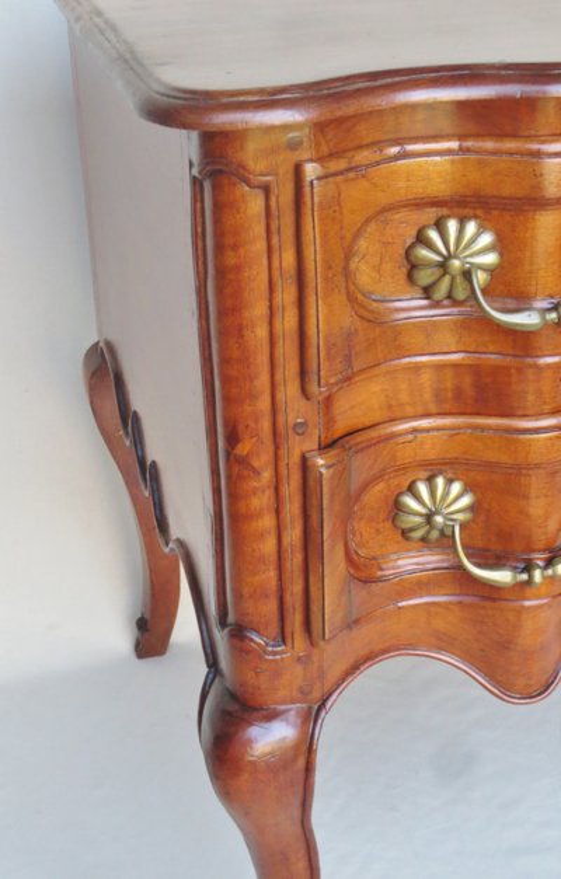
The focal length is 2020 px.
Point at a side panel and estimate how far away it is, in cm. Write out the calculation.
Pixel: (149, 293)
Endpoints: (86, 45), (212, 613)
Span in the image = sqrt((212 - 86)**2 + (613 - 45)**2) = 582 px
Actual span ~ 35.2 cm
Distance from the camera = focal length * actual span / span in the image = 2020 * 35.2 / 582 = 122.2 cm
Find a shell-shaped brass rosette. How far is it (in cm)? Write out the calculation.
Pixel: (452, 257)
Endpoints: (410, 276), (495, 237)
Span in the image = sqrt((495 - 410)**2 + (276 - 237)**2) = 94 px
Actual span ~ 4.9 cm
Distance from the camera = focal length * actual span / span in the image = 2020 * 4.9 / 94 = 105.3 cm
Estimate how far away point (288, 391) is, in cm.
106.4
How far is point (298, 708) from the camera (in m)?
1.156
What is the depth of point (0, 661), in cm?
162.2
